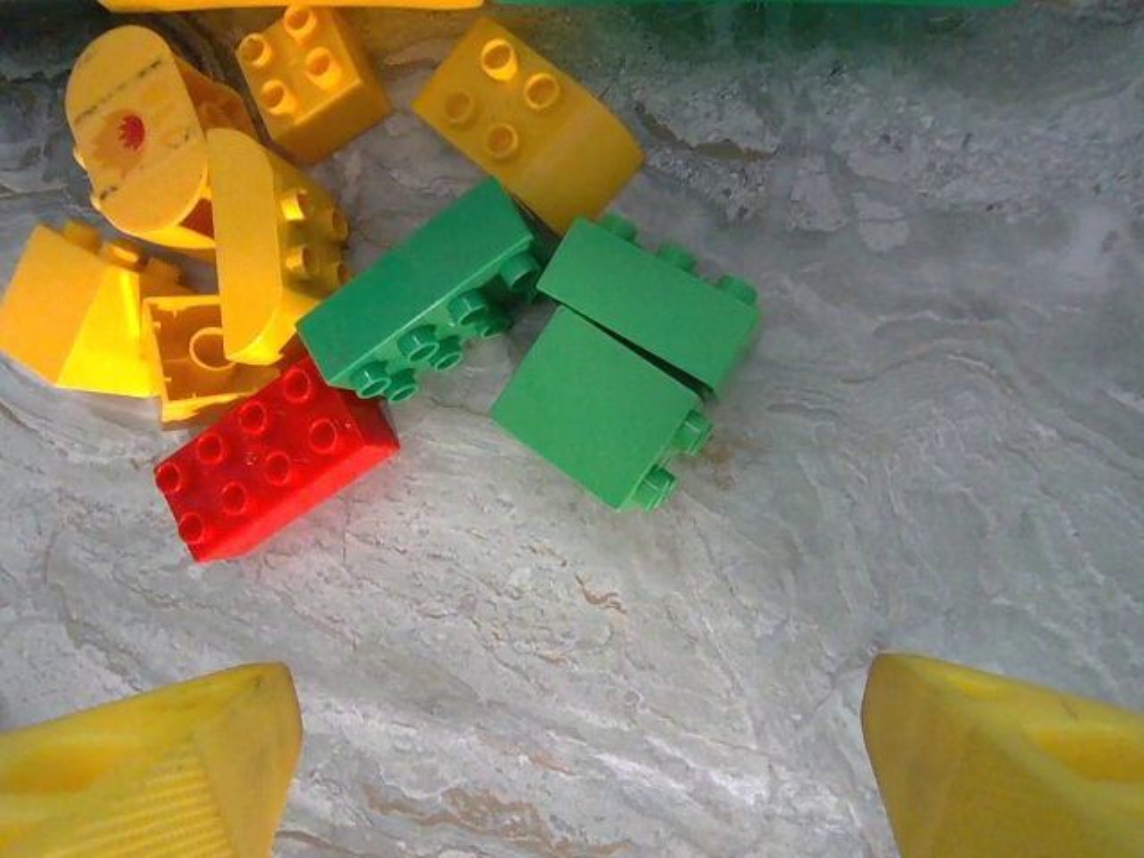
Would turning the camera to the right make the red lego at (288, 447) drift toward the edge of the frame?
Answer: Yes.
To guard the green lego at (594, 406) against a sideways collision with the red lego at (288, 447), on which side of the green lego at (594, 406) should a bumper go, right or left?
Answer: Left.
